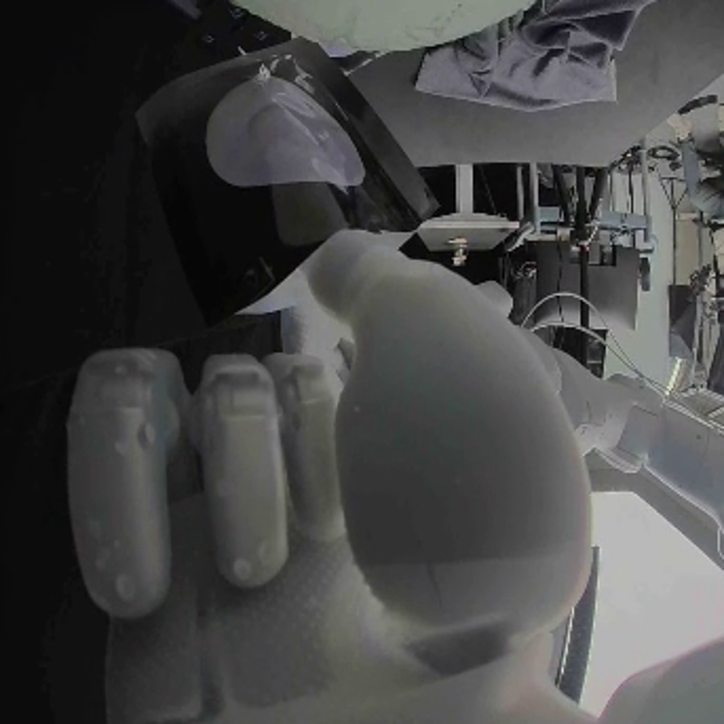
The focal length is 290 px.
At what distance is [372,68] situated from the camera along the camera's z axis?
280mm

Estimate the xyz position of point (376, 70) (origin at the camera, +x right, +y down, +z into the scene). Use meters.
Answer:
(0.022, -0.294, 0.283)

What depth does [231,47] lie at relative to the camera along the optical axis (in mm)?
196

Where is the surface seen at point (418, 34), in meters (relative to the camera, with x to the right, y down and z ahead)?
(0.018, -0.075, 0.059)

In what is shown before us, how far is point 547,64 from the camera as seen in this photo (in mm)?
211

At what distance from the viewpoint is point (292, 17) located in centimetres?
5.7

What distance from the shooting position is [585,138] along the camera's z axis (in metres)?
0.360

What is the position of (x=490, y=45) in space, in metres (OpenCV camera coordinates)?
(0.138, -0.258, 0.203)

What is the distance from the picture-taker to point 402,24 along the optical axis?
55 millimetres

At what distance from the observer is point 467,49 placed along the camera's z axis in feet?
0.719

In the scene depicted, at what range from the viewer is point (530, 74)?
24.3 cm

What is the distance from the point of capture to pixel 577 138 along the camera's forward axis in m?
0.368
